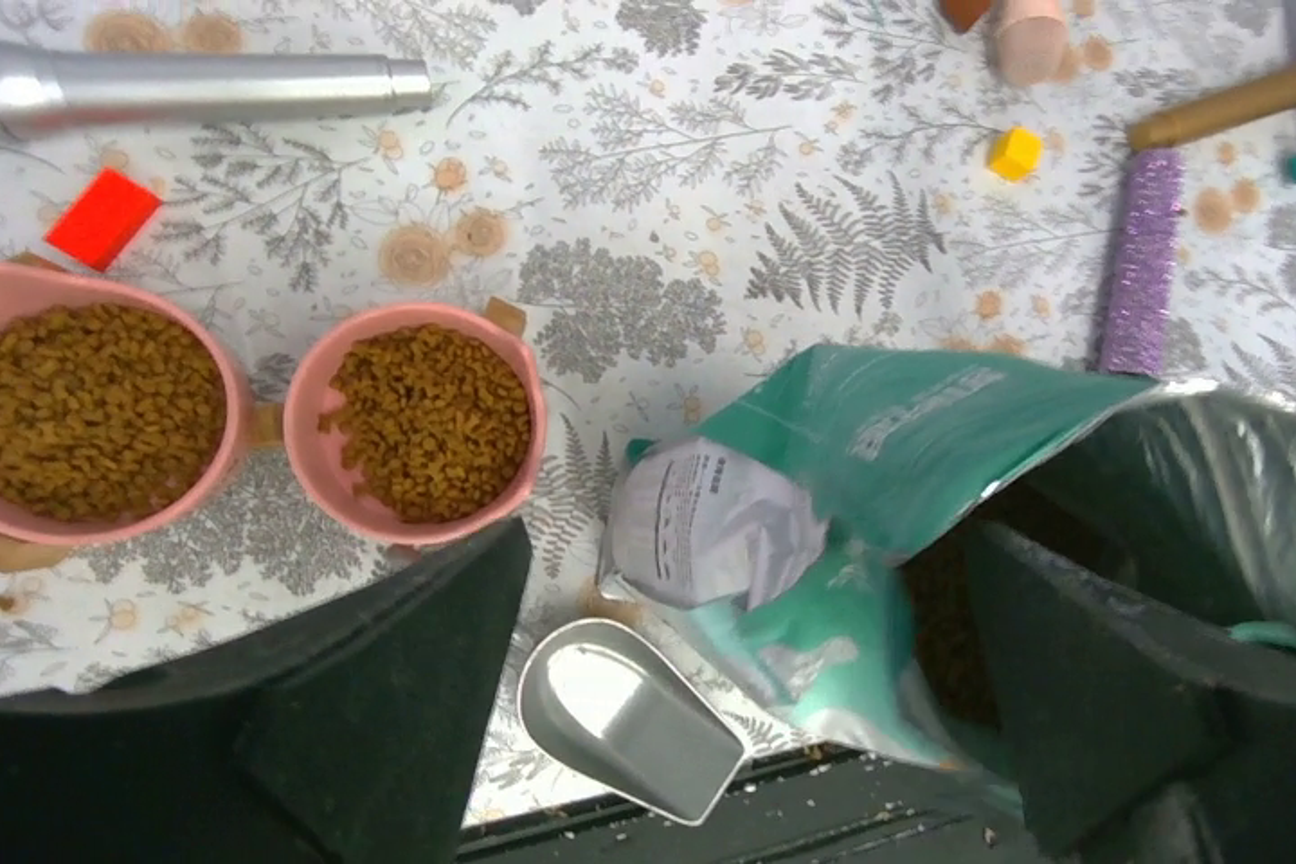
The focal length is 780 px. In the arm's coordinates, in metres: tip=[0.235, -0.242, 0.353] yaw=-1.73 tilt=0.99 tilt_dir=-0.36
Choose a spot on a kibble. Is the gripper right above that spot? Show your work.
Kibble: at (431, 418)
Going straight down, the gripper lands at: (582, 517)
Offset right in the image ≈ -0.085 m
Offset up in the image ≈ 0.052 m
Image right, in the arm's axes = (cos(yaw), sin(yaw)) = (cos(-1.73), sin(-1.73)) = (-0.159, -0.987)
Image up, in the arm's axes = (-sin(yaw), cos(yaw)) = (0.987, -0.159)
Move = offset right × image right + offset up × image up = -0.085 × (-0.159, -0.987) + 0.052 × (0.987, -0.159) = (0.065, 0.076) m
Goal = tip + move = (0.235, -0.242) + (0.065, 0.076) = (0.300, -0.166) m
Length of the move = √(0.065² + 0.076²) = 0.100 m
Lined up (within 0.02 m)? 0.100 ≥ 0.02, so no
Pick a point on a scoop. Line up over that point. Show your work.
Scoop: at (616, 719)
Going straight down, the gripper lands at: (582, 517)
Offset right in the image ≈ 0.023 m
Offset up in the image ≈ -0.122 m
Image right, in the arm's axes = (cos(yaw), sin(yaw)) = (cos(-1.73), sin(-1.73)) = (-0.159, -0.987)
Image up, in the arm's axes = (-sin(yaw), cos(yaw)) = (0.987, -0.159)
Move = offset right × image right + offset up × image up = 0.023 × (-0.159, -0.987) + (-0.122) × (0.987, -0.159) = (-0.124, -0.003) m
Goal = tip + move = (0.235, -0.242) + (-0.124, -0.003) = (0.111, -0.245) m
Length of the move = √((-0.124)² + (-0.003)²) = 0.124 m
Already lined up (within 0.02 m)? 0.124 ≥ 0.02, so no
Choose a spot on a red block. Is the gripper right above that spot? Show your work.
Red block: at (114, 207)
Going straight down, the gripper lands at: (582, 517)
Offset right in the image ≈ -0.250 m
Offset up in the image ≈ 0.162 m
Image right, in the arm's axes = (cos(yaw), sin(yaw)) = (cos(-1.73), sin(-1.73)) = (-0.159, -0.987)
Image up, in the arm's axes = (-sin(yaw), cos(yaw)) = (0.987, -0.159)
Move = offset right × image right + offset up × image up = -0.250 × (-0.159, -0.987) + 0.162 × (0.987, -0.159) = (0.200, 0.221) m
Goal = tip + move = (0.235, -0.242) + (0.200, 0.221) = (0.435, -0.021) m
Length of the move = √(0.200² + 0.221²) = 0.298 m
Lined up (within 0.02 m)? 0.298 ≥ 0.02, so no
